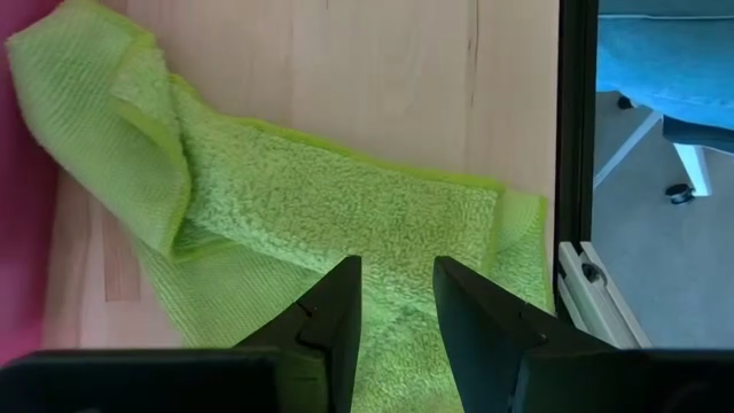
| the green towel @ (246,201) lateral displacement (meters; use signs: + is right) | -0.06 |
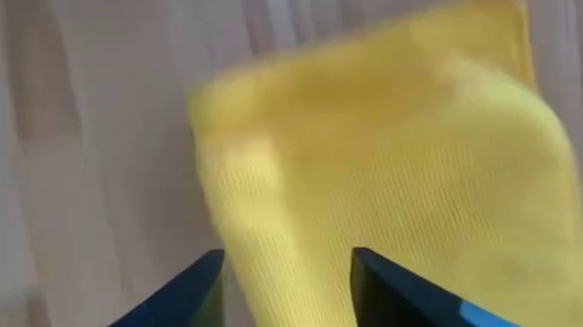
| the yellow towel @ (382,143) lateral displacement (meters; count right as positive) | +0.04 |
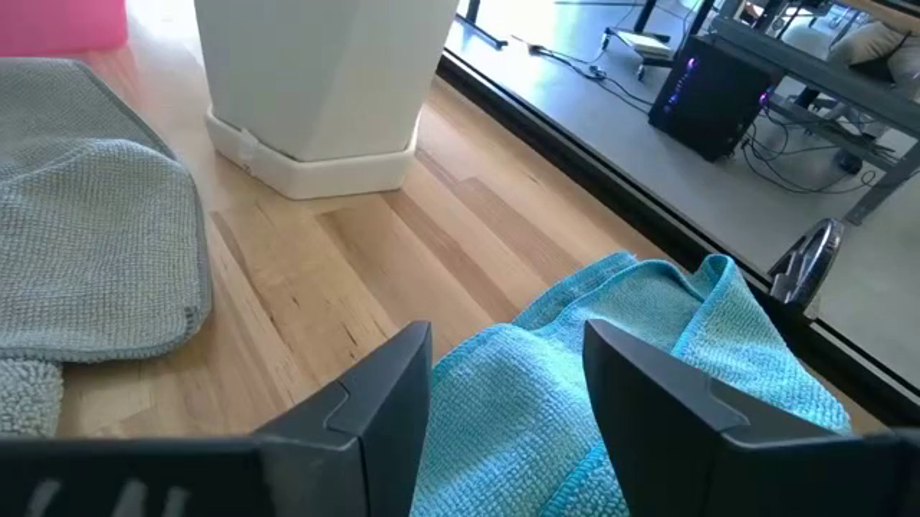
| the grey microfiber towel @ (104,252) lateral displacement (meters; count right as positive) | -0.17 |
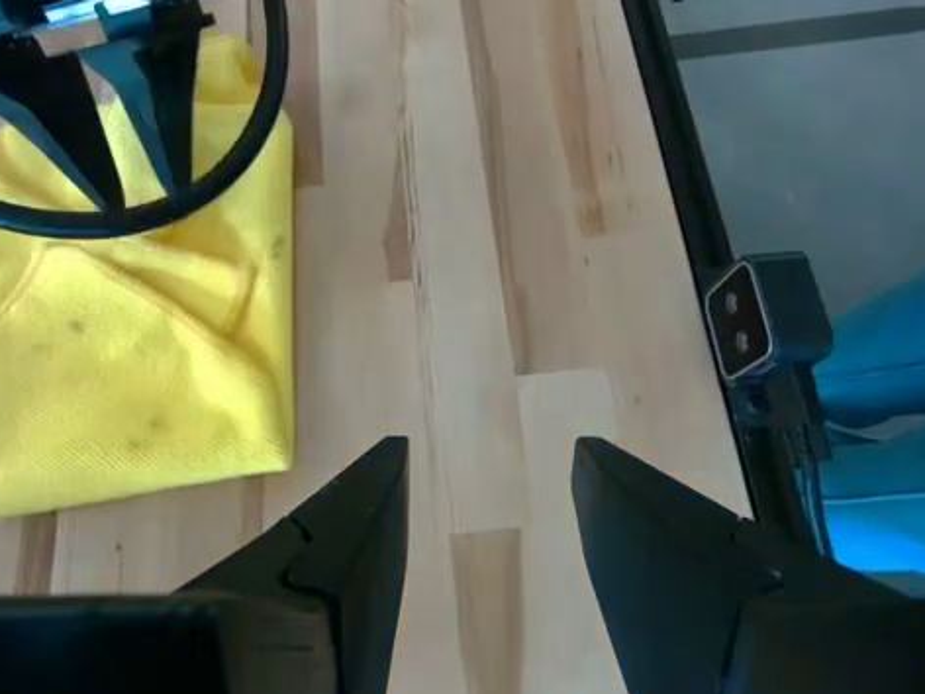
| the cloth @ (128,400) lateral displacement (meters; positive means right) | -0.16 |
